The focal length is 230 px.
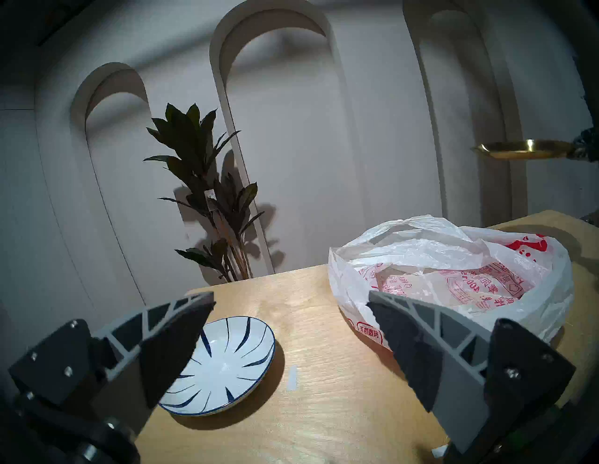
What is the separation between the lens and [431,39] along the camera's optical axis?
137.7cm

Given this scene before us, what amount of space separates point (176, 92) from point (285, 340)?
1.655m

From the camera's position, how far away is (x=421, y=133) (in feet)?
4.560

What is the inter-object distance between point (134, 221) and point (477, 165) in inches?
111.03

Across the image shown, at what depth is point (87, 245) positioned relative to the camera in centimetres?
165.9

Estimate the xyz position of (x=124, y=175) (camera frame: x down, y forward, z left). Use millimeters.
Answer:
(-451, 1673, 1380)

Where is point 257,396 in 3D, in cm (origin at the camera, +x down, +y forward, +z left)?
(22.9, 29.0, 5.3)

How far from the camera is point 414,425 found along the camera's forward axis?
201mm

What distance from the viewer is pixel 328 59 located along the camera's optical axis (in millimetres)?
1452

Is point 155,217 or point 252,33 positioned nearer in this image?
point 252,33

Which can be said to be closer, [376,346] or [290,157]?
[376,346]

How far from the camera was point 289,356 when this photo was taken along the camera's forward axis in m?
0.352

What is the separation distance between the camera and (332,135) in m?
1.587

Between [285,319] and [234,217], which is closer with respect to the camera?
[285,319]

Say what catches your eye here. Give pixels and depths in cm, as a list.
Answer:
- striped plate (227, 360): 36.6 cm

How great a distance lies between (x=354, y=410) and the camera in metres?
0.240

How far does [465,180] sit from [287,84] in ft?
5.019

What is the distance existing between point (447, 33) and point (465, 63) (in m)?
0.266
